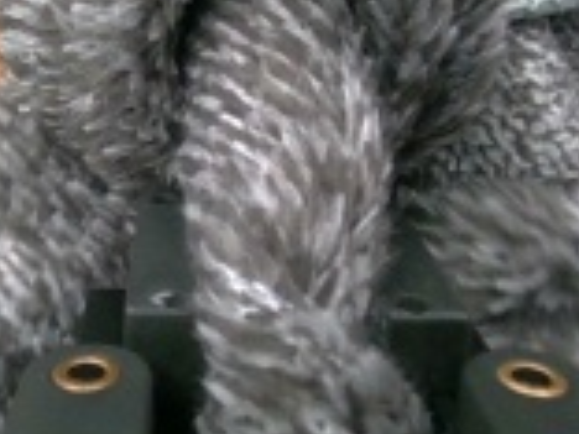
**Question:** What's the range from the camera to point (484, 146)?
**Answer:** 110 mm

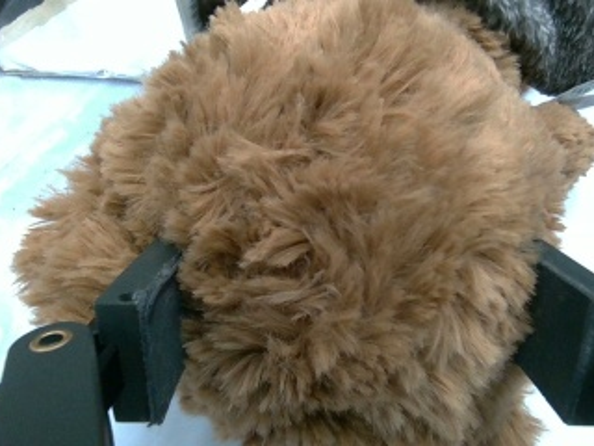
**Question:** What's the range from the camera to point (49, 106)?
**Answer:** 309 mm

